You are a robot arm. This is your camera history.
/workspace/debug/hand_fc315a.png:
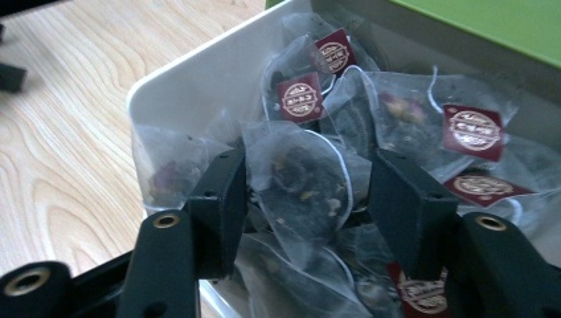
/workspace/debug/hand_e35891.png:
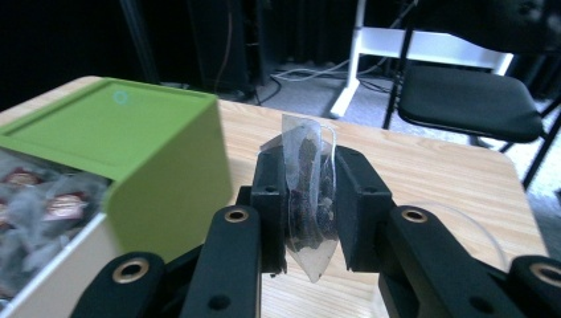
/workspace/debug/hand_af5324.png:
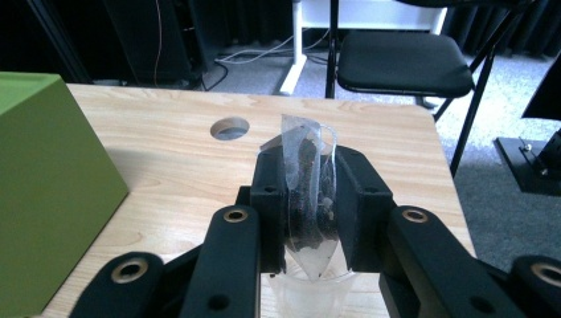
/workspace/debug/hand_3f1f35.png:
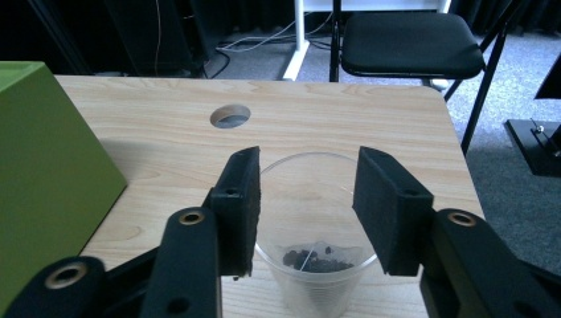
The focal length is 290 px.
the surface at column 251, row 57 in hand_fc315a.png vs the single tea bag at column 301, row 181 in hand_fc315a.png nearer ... the single tea bag at column 301, row 181 in hand_fc315a.png
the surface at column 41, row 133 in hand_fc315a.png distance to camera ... 23 centimeters
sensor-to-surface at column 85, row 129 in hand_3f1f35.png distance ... 23 centimeters
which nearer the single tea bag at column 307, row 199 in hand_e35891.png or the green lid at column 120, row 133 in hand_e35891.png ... the single tea bag
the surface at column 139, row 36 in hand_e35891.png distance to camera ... 134 centimeters
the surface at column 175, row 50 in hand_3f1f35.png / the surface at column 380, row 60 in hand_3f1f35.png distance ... 112 centimeters
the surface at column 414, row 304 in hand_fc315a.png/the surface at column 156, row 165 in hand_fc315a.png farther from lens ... the surface at column 156, row 165 in hand_fc315a.png
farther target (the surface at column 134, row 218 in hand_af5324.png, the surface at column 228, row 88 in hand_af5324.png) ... the surface at column 228, row 88 in hand_af5324.png
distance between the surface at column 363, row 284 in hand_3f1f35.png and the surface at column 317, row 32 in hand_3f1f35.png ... 194 centimeters
